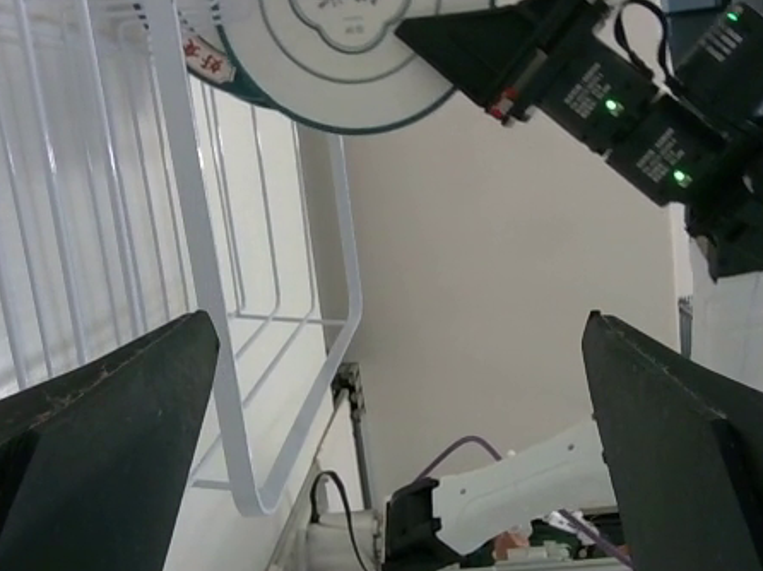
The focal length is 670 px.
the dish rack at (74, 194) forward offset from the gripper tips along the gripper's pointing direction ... 0.173 metres
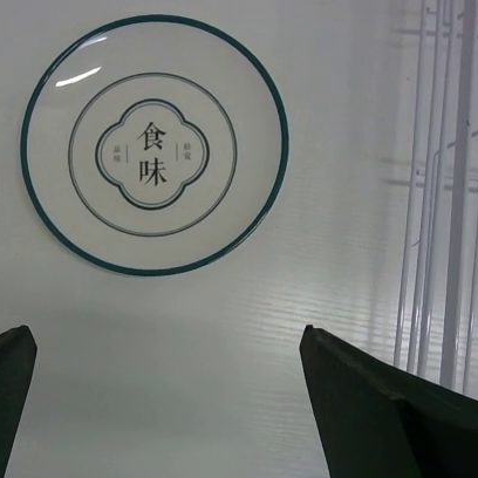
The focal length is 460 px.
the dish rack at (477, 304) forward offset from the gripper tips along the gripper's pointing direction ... 0.101 metres
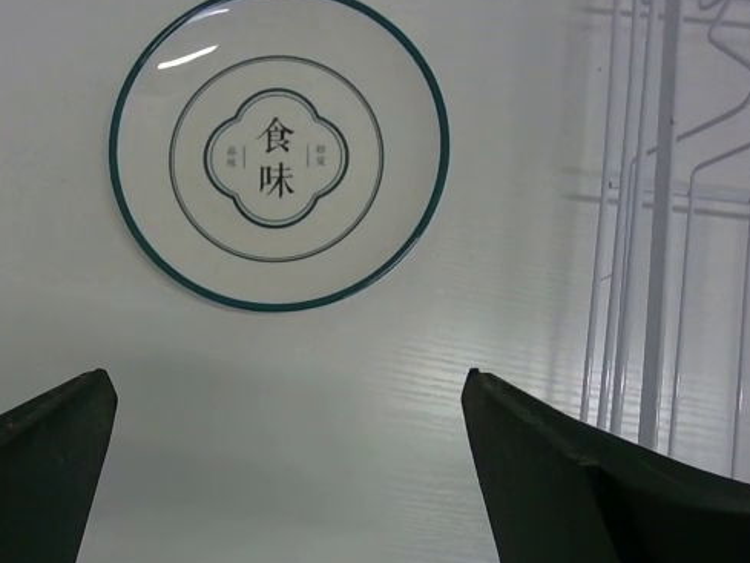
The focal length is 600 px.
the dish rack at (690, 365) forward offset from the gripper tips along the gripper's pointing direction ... 0.097 metres
